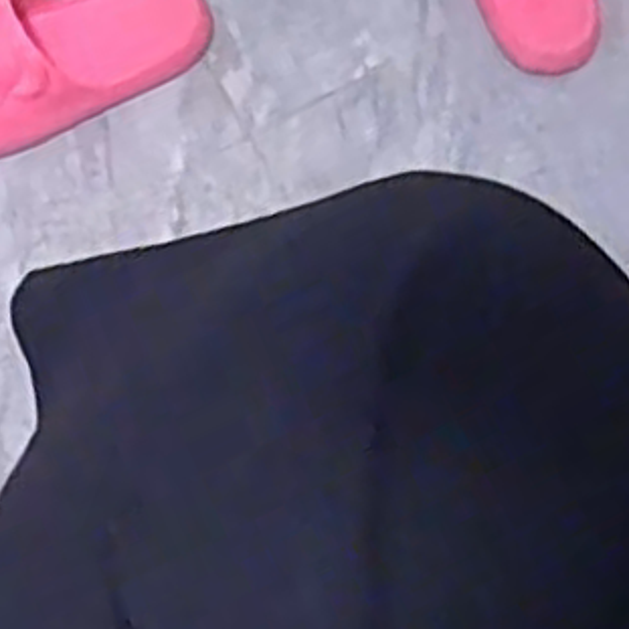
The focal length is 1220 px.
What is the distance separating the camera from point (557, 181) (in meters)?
1.061

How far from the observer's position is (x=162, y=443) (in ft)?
0.951

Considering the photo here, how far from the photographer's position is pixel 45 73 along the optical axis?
0.988 m

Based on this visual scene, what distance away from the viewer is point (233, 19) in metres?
1.084

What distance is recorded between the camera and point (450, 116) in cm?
106.1

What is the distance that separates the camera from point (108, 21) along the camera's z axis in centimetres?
103.1

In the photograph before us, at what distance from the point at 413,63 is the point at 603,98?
0.170m

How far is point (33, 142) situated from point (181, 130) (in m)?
0.125

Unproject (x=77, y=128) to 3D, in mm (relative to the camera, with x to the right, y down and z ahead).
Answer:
(-204, -160, 1040)

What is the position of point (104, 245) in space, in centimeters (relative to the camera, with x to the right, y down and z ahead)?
(-17.5, -5.7, 100.5)

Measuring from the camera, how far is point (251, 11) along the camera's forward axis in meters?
1.087

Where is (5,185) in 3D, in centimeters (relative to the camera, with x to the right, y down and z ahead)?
(-26.2, -10.9, 102.0)

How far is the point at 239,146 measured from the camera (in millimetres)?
1044

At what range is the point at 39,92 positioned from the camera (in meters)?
0.980
